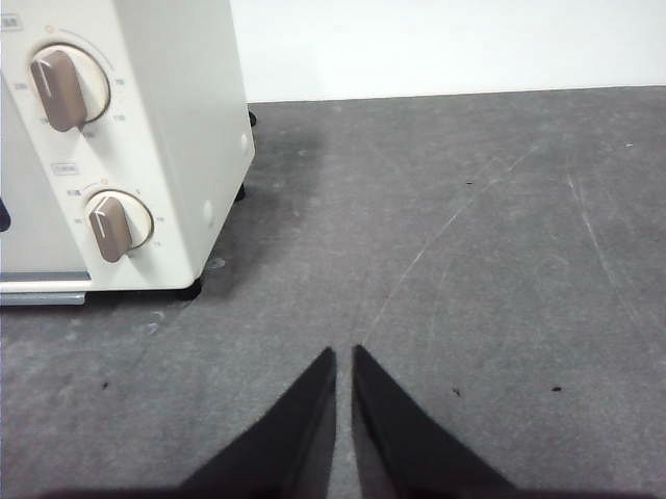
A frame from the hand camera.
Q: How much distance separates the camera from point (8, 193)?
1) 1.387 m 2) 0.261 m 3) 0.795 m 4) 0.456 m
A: 2
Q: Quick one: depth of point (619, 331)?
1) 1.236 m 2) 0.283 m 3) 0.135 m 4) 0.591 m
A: 2
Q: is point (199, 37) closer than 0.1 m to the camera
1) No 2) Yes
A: 1
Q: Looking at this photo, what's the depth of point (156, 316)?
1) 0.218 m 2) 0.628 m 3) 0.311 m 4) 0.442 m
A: 3
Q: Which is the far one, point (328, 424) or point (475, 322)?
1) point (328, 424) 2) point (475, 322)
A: 2
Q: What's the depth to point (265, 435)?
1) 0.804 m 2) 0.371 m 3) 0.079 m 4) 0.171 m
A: 3
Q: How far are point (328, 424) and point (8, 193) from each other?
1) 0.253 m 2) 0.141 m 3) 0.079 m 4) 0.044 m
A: 1
